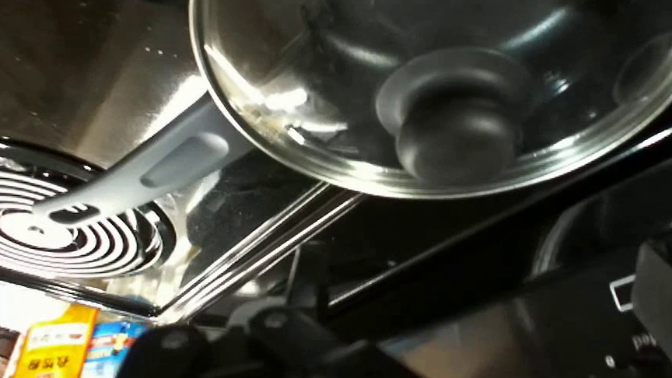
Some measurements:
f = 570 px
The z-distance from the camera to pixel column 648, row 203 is 24.2 cm.
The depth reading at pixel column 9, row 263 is 60.3 cm.
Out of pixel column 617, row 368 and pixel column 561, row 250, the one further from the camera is pixel column 561, row 250.
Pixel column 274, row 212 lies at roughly 50.9 cm from the camera.
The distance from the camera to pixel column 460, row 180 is 20.4 cm.
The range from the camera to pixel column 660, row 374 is 18.5 cm.
